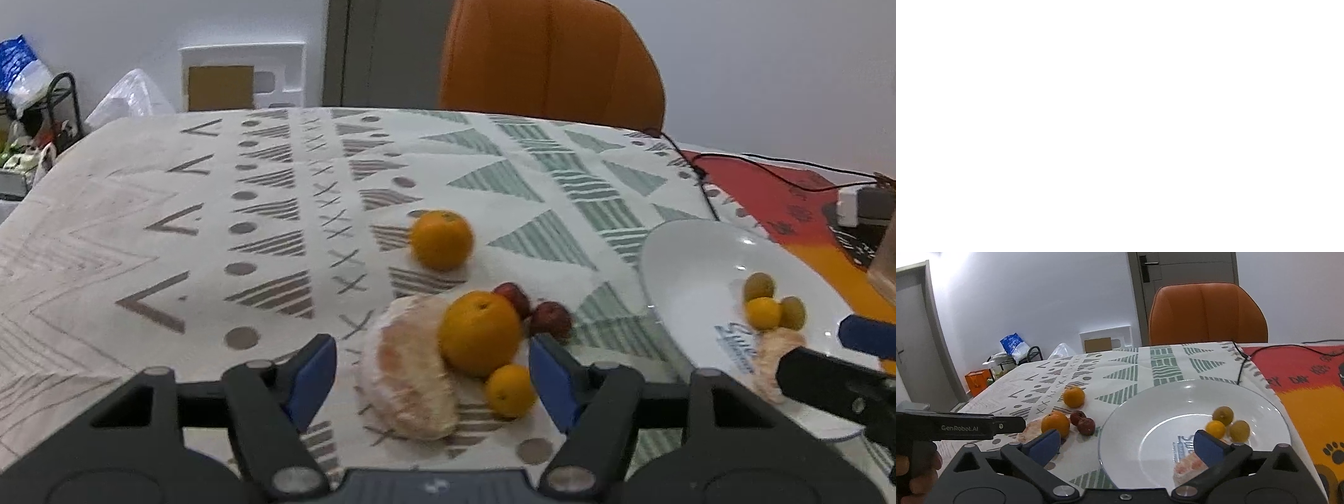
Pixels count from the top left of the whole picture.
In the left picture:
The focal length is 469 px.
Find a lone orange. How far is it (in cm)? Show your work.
Location: (440, 240)
Edge pixels: (408, 241), (474, 241)
Size in pixels = 474 − 408 = 66 px
Physical size ≈ 4.1 cm
Distance = focal length × physical size / size in pixels = 469 × 4.1 / 66 = 29.1 cm
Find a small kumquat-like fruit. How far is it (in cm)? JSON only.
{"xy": [509, 392], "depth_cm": 19.8}
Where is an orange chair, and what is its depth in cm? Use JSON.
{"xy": [548, 54], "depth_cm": 79.5}
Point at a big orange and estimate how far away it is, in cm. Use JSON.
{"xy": [479, 332], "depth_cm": 21.4}
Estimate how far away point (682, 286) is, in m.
0.289
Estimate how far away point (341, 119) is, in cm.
46.6
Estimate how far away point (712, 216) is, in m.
0.411
